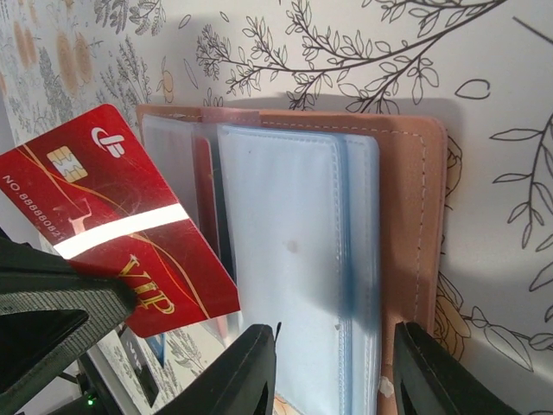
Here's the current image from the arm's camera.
(1) Which way should the gripper drift, right or left, to steer clear of the tan cover located at (409, 225)?
[1] right
[2] left
Solution: 2
(2) To set a cup down right next to the tan cover located at (409, 225), which side of the image should it go on, right or left?
[1] left
[2] right
Solution: 2
